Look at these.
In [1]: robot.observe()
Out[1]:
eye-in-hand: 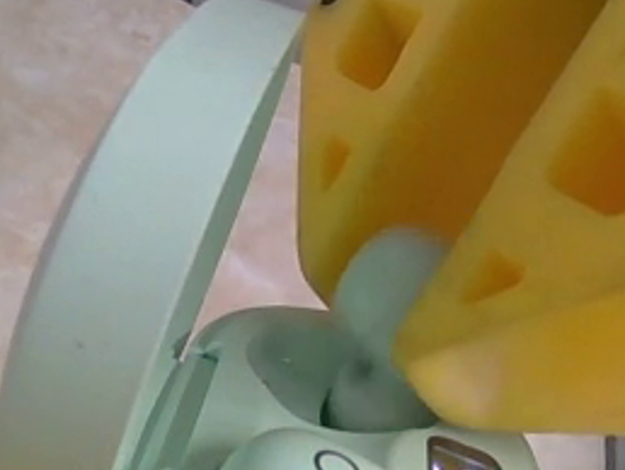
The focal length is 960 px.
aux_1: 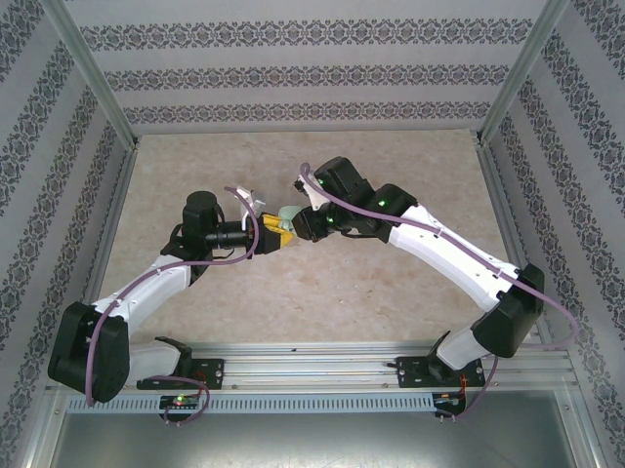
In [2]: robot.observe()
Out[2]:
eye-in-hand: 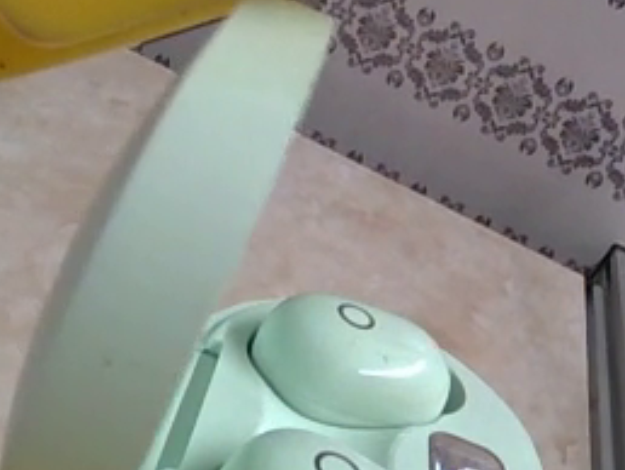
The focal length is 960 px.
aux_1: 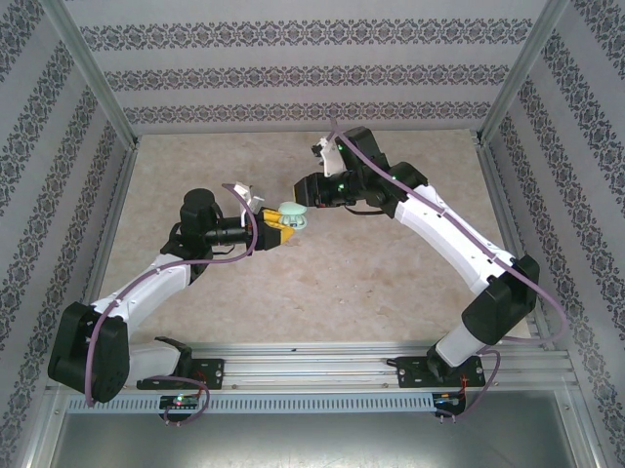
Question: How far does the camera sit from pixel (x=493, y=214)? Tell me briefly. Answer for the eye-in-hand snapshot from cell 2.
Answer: That's 78.5 centimeters.

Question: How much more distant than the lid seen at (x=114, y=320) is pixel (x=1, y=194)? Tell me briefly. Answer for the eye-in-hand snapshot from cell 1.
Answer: Roughly 39.0 centimeters.

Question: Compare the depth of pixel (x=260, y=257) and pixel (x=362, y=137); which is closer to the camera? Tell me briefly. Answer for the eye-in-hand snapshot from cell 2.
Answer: pixel (x=260, y=257)

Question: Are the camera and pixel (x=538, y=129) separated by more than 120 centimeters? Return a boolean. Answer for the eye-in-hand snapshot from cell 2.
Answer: false

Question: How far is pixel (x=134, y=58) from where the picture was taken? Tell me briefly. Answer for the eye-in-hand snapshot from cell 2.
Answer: 70.4 centimeters or so.

